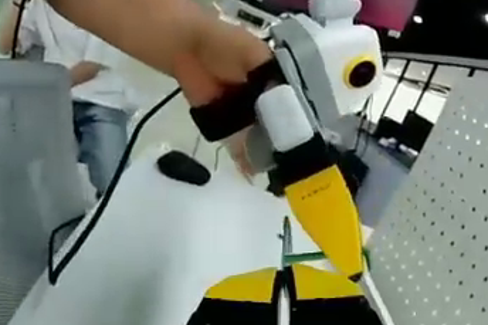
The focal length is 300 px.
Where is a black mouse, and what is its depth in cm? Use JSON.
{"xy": [185, 168], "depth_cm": 49.8}
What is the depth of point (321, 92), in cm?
20.8
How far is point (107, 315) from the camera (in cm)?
19.2
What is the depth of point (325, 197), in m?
0.127
